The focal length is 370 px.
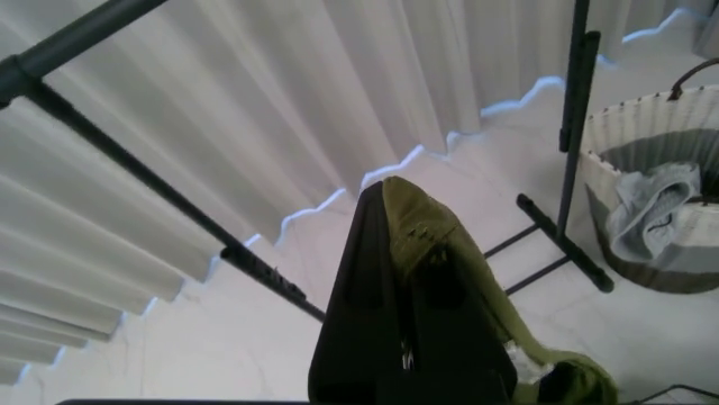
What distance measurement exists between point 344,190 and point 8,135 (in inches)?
43.37

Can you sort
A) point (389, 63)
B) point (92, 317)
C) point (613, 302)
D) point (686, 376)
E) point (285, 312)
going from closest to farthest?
point (686, 376) → point (613, 302) → point (389, 63) → point (285, 312) → point (92, 317)

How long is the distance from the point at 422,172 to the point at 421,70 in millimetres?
444

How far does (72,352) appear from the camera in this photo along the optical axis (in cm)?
167.9

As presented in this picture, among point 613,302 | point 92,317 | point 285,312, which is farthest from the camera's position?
point 92,317

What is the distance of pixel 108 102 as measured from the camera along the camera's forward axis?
3.234ft

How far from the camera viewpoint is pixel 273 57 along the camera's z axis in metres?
1.09

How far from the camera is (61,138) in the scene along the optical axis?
1.03m

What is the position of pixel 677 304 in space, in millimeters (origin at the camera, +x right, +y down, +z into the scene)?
(866, 271, 978)

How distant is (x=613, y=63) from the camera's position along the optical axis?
1.48 m

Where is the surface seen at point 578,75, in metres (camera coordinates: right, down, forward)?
(0.410, -0.242, 0.675)

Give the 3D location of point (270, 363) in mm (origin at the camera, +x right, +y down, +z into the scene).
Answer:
(-322, 576, 1305)

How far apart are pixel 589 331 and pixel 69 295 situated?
6.211ft

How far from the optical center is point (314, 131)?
4.274 ft

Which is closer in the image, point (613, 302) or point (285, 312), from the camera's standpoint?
point (613, 302)

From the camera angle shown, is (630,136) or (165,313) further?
(165,313)

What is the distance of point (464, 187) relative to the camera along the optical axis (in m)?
1.42

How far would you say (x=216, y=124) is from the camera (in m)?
1.20

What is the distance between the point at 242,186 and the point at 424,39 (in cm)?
84.8

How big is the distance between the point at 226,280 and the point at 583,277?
1.36 meters

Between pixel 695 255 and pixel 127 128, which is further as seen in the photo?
pixel 127 128

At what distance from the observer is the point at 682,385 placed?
88.8 cm

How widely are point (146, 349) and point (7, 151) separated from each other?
0.94 metres
